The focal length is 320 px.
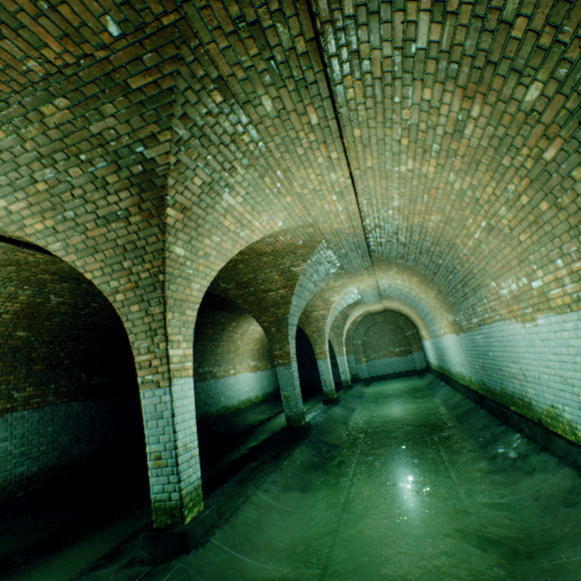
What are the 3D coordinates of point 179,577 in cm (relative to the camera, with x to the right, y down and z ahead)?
(-109, 281, 309)

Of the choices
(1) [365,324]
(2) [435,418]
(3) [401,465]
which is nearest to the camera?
(3) [401,465]

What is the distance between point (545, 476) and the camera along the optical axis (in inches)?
155

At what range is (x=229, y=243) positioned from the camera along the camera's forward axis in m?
4.94

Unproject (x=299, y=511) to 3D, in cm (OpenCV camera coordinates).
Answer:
(14, 325, 462)

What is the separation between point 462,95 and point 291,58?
5.06 ft

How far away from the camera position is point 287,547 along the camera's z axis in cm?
379

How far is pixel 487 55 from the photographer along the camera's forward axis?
241 cm

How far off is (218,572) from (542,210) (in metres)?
4.98

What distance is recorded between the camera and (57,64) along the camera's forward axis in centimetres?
257

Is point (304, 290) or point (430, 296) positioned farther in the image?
point (430, 296)

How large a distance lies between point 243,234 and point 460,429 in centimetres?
648

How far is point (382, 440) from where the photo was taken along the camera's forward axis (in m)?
8.10

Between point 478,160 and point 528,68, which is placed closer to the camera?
point 528,68

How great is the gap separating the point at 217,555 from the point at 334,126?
4.94 metres

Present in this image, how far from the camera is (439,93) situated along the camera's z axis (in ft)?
9.71

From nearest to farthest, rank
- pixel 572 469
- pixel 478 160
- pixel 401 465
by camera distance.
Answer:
pixel 478 160 → pixel 572 469 → pixel 401 465

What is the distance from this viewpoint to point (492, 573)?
2.94m

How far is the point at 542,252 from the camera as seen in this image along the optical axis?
3.48 m

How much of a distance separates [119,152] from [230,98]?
1.23 m

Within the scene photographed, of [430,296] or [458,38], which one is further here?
[430,296]

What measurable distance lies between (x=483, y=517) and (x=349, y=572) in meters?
1.71

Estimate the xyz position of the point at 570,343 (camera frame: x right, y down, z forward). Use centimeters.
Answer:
(310, 59, 346)
